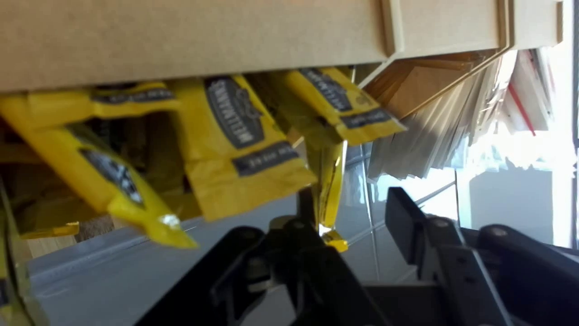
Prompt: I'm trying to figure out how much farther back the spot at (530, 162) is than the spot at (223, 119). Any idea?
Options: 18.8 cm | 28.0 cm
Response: 28.0 cm

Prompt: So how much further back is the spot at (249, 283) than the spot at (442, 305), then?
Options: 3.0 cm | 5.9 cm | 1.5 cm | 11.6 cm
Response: 3.0 cm

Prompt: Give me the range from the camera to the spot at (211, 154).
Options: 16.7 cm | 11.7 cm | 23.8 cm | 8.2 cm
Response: 8.2 cm

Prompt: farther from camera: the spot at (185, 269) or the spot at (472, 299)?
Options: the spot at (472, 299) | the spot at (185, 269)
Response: the spot at (185, 269)

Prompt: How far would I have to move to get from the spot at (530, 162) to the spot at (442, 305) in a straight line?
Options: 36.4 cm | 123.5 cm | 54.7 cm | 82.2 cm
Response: 36.4 cm

